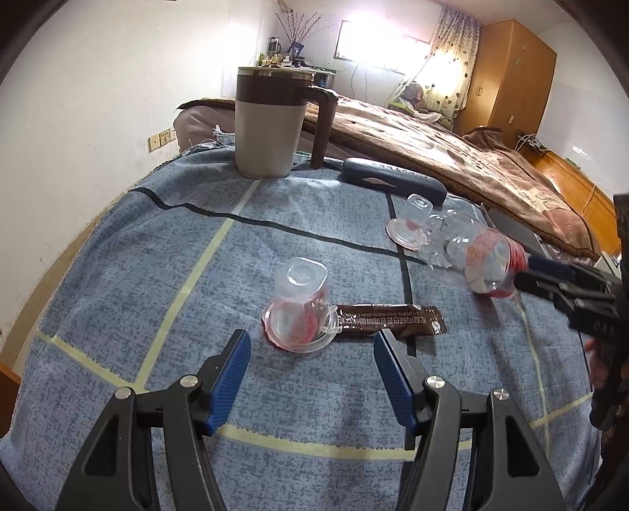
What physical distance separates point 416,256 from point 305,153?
9.05 inches

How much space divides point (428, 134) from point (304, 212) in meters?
1.366

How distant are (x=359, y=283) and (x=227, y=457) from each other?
14.5cm

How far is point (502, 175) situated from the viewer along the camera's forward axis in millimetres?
1005

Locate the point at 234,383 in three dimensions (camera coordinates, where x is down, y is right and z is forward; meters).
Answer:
(0.046, -0.031, 0.087)

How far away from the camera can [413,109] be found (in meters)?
1.865

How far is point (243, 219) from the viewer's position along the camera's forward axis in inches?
8.01

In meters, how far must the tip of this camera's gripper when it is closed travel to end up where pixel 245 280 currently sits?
0.061

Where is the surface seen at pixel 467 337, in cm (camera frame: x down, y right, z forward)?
(5.2, 12.3, 15.7)

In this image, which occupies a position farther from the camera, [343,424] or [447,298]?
[447,298]

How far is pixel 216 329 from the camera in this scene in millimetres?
133

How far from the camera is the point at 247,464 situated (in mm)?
86

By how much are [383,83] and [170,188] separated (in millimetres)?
2722

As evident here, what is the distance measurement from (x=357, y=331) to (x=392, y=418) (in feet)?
0.192

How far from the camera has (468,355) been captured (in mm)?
146

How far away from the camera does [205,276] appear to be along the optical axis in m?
0.157

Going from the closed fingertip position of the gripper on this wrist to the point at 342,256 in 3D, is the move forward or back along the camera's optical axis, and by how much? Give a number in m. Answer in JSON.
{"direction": "forward", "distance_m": 0.063}

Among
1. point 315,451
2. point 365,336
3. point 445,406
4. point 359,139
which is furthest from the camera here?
point 359,139

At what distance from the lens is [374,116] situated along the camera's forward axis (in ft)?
3.291

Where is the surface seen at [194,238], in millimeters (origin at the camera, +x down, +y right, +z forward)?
(-27, -93, 177)

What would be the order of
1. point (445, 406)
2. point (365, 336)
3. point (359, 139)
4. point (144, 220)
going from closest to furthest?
point (445, 406) < point (365, 336) < point (144, 220) < point (359, 139)

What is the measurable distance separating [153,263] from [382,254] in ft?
0.611

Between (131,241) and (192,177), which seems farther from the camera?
(192,177)

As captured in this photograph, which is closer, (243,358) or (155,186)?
(243,358)

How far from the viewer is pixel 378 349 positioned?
4.20 inches

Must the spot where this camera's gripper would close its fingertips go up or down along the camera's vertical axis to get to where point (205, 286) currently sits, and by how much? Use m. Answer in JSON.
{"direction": "up", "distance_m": 0.025}

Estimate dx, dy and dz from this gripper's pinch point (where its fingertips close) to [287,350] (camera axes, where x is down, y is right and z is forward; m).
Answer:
(0.010, -0.013, 0.001)
